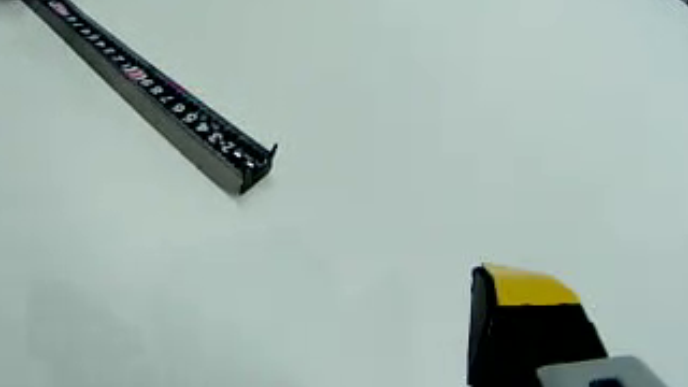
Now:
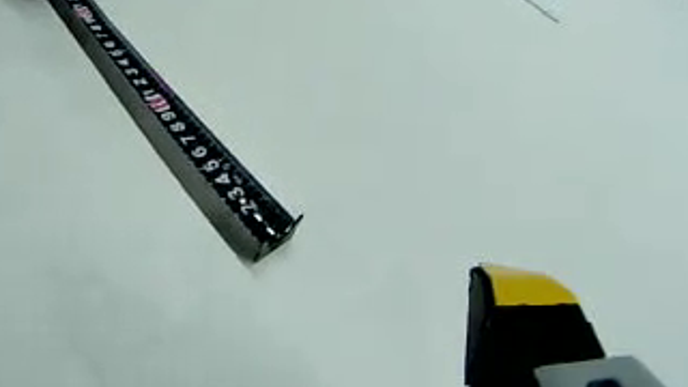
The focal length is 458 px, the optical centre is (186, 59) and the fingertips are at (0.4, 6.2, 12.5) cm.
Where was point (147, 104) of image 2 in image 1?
[126, 76]
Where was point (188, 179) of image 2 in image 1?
[171, 133]
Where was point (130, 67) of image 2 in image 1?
[107, 47]
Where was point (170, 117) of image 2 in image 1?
[149, 83]
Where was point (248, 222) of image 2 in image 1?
[229, 159]
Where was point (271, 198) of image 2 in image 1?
[247, 137]
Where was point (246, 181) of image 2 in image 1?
[223, 127]
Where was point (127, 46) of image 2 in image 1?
[103, 31]
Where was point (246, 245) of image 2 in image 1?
[230, 180]
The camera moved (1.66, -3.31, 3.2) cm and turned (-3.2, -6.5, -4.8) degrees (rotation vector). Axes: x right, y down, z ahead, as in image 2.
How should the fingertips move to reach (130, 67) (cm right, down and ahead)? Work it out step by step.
In image 1: (107, 47)
Lens distortion: small
Corrected for the turn = (107, 47) rotated by (3.2, 6.5, 4.8) degrees = (162, 17)
Disparity in y = 17 - 67 = -50 px
Pixels from centre = 17 - 59 = -42 px
Depth = (focal length * move down - pixels from centre * move ahead) / disparity = (458 * (-3.31) - (-42) * 3.2) / (-50) = (-1515.98 - (-134.4)) / (-50) = -1381.58 / (-50) = 27.6 cm
Right of the camera = (x - centre x) * depth / focal length = (130 - 186) * 27.6 / 458 = -3.4 cm
Down from the camera = (y - centre y) * depth / focal length = (67 - 59) * 27.6 / 458 = 0.5 cm
From the fingertips = (right, down, depth) - fingertips = (-3.4, 0.5, 27.6) - (0.4, 6.2, 12.5) = (-3.8, -5.7, 15.1) cm
If I closed now, would that point be between the fingertips? no
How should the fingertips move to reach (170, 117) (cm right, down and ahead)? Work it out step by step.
In image 1: (149, 83)
Lens distortion: small
Corrected for the turn = (149, 83) rotated by (3.2, 6.5, 4.8) degrees = (200, 56)
Disparity in y = 56 - 117 = -61 px
Pixels from centre = 56 - 59 = -3 px
Depth = (focal length * move down - pixels from centre * move ahead) / disparity = (458 * (-3.31) - (-3) * 3.2) / (-61) = (-1515.98 - (-9.6)) / (-61) = -1506.38 / (-61) = 24.7 cm
Right of the camera = (x - centre x) * depth / focal length = (170 - 186) * 24.7 / 458 = -0.9 cm
Down from the camera = (y - centre y) * depth / focal length = (117 - 59) * 24.7 / 458 = 3.1 cm
From the fingertips = (right, down, depth) - fingertips = (-0.9, 3.1, 24.7) - (0.4, 6.2, 12.5) = (-1.3, -3.1, 12.2) cm
If I closed now, would that point be between the fingertips? no
